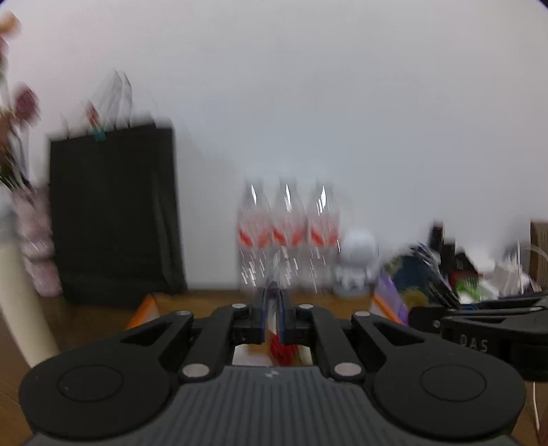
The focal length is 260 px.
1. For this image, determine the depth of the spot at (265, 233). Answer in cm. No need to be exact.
About 46 cm.
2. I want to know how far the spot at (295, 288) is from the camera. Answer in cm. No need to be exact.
About 51 cm.
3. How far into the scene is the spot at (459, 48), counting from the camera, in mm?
About 440 mm.
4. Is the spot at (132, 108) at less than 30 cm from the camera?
No.
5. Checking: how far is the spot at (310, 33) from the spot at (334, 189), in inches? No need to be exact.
About 13 in.
